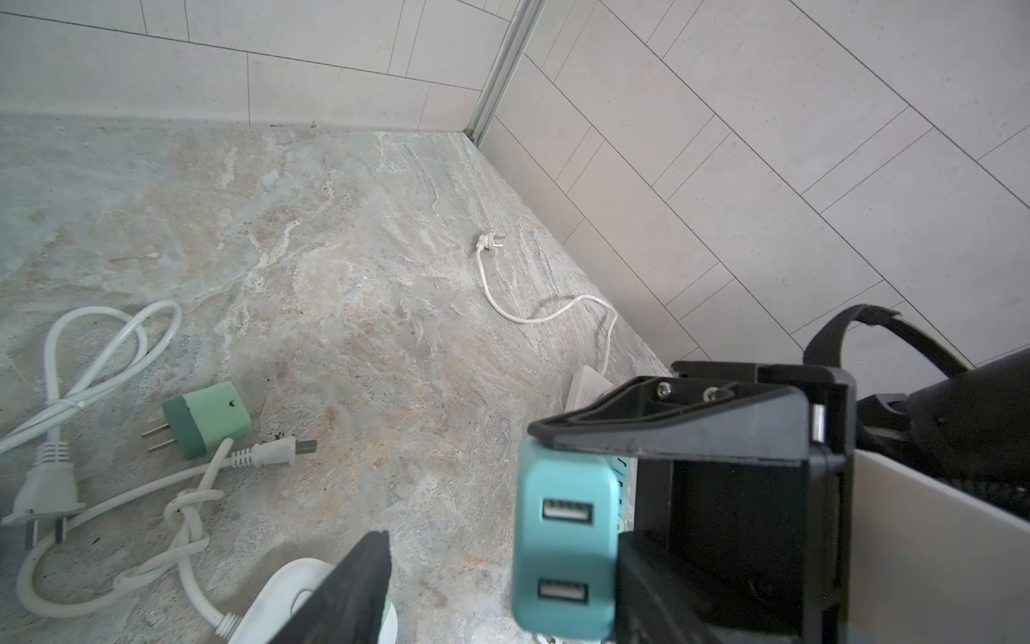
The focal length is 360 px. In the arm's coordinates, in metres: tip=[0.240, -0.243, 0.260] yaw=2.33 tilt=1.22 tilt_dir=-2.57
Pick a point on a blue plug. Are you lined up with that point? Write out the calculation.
Blue plug: at (562, 535)
Spot straight below the gripper: (494, 550)
Error right in the picture ≈ 0.013 m
Error up in the picture ≈ 0.002 m
Picture right, in the arm's axes = (cos(yaw), sin(yaw)) = (cos(2.33), sin(2.33)) = (-0.688, 0.725)
Picture up, in the arm's axes = (-sin(yaw), cos(yaw)) = (-0.725, -0.688)
Move = error right * picture right + error up * picture up = 0.013 * (-0.688, 0.725) + 0.002 * (-0.725, -0.688) = (-0.010, 0.008) m
Goal = tip + move = (0.240, -0.243) + (-0.010, 0.008) = (0.230, -0.235) m
Length of the move = sqrt((-0.010)^2 + 0.008^2) = 0.013 m
Lined up (within 0.02 m)? 0.013 < 0.02, so yes
